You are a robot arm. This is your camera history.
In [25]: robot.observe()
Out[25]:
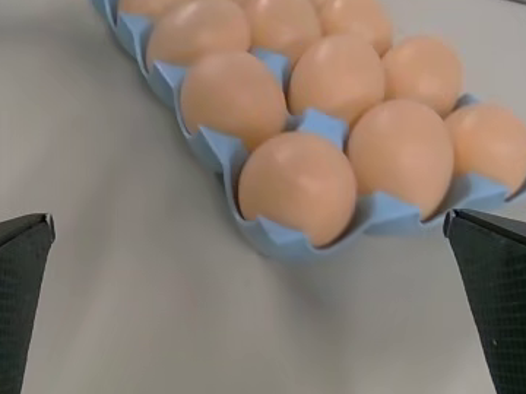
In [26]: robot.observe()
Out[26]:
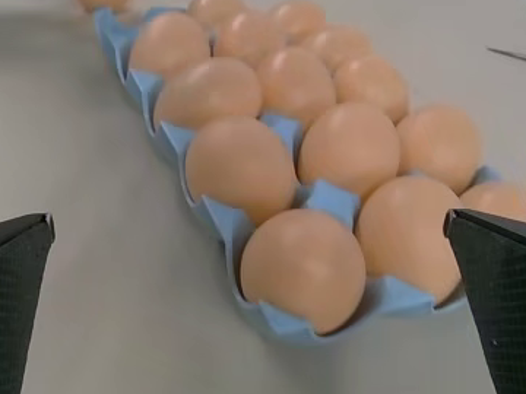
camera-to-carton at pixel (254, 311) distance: 7.0 in
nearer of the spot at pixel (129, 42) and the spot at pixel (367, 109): The spot at pixel (367, 109)
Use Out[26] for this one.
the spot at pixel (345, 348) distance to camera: 8.0 in
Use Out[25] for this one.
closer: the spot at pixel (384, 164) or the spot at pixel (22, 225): The spot at pixel (22, 225)
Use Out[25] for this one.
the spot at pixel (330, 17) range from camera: 11.4 in
